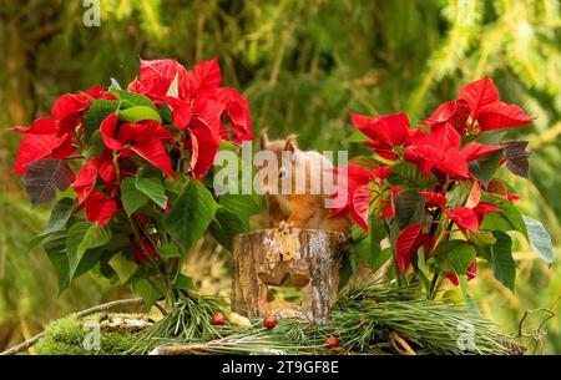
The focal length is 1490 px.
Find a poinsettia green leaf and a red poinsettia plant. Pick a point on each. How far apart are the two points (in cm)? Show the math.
Poinsettia green leaf: at (191, 214), depth ≈ 192.9 cm
Red poinsettia plant: at (136, 175), depth ≈ 191.0 cm
Offset in the image plane ≈ 8.6 cm
Depth offset = 192.9 − 191.0 = 1.9 cm
Distance = √(offset in the image plane² + depth offset²) = √(8.6² + 1.9²) = 8.8 cm
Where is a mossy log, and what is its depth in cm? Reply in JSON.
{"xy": [287, 269], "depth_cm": 200.8}
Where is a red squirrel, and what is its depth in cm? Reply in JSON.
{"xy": [299, 192], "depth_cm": 240.5}
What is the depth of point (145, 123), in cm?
191.6
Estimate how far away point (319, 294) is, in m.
1.998
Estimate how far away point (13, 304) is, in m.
3.245
